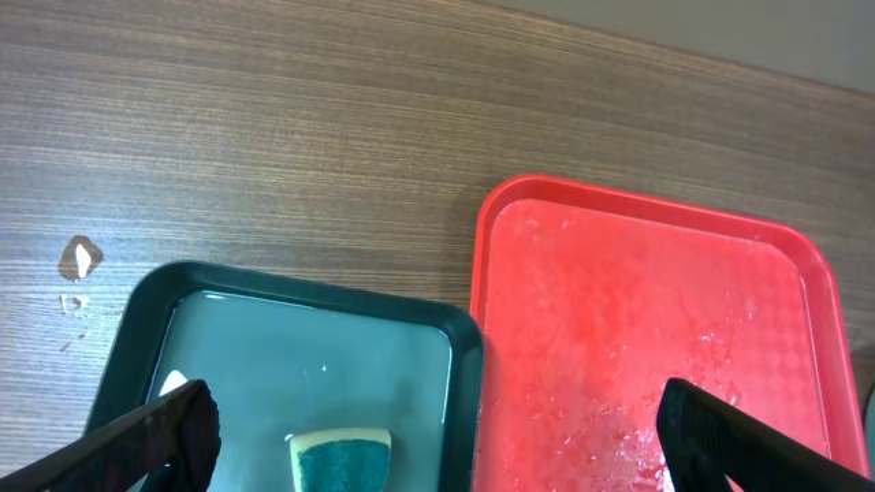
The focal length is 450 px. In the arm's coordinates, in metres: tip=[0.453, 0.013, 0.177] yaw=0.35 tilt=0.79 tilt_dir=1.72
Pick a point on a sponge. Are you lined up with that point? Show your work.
Sponge: at (339, 458)
Where the gripper would land if lowered vertically: (374, 393)
Offset right in the image ≈ -0.018 m
Offset up in the image ≈ -0.032 m
Image right, in the arm's axes = (cos(yaw), sin(yaw)) = (cos(0.35), sin(0.35)) = (0.939, 0.343)
Image up, in the arm's axes = (-sin(yaw), cos(yaw)) = (-0.343, 0.939)
Move = offset right × image right + offset up × image up = -0.018 × (0.939, 0.343) + (-0.032) × (-0.343, 0.939) = (-0.006, -0.036) m
Target = tip + move = (0.453, 0.013) + (-0.006, -0.036) = (0.447, -0.023) m
Length of the move = √((-0.006)² + (-0.036)²) = 0.036 m
Lined up (within 0.02 m)? 0.036 ≥ 0.02, so no
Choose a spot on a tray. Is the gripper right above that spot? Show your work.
Tray: at (656, 340)
Where the gripper would land if lowered vertically: (374, 393)
Offset right in the image ≈ 0.201 m
Offset up in the image ≈ 0.037 m
Image right, in the arm's axes = (cos(yaw), sin(yaw)) = (cos(0.35), sin(0.35)) = (0.939, 0.343)
Image up, in the arm's axes = (-sin(yaw), cos(yaw)) = (-0.343, 0.939)
Move = offset right × image right + offset up × image up = 0.201 × (0.939, 0.343) + 0.037 × (-0.343, 0.939) = (0.176, 0.104) m
Target = tip + move = (0.453, 0.013) + (0.176, 0.104) = (0.629, 0.117) m
Length of the move = √(0.176² + 0.104²) = 0.204 m
Lined up (within 0.02 m)? 0.204 ≥ 0.02, so no
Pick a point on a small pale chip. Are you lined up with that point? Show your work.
Small pale chip: at (79, 256)
Where the gripper would land if lowered vertically: (374, 393)
Offset right in the image ≈ -0.177 m
Offset up in the image ≈ 0.076 m
Image right, in the arm's axes = (cos(yaw), sin(yaw)) = (cos(0.35), sin(0.35)) = (0.939, 0.343)
Image up, in the arm's axes = (-sin(yaw), cos(yaw)) = (-0.343, 0.939)
Move = offset right × image right + offset up × image up = -0.177 × (0.939, 0.343) + 0.076 × (-0.343, 0.939) = (-0.192, 0.011) m
Target = tip + move = (0.453, 0.013) + (-0.192, 0.011) = (0.261, 0.024) m
Length of the move = √((-0.192)² + 0.011²) = 0.192 m
Lined up (within 0.02 m)? 0.192 ≥ 0.02, so no
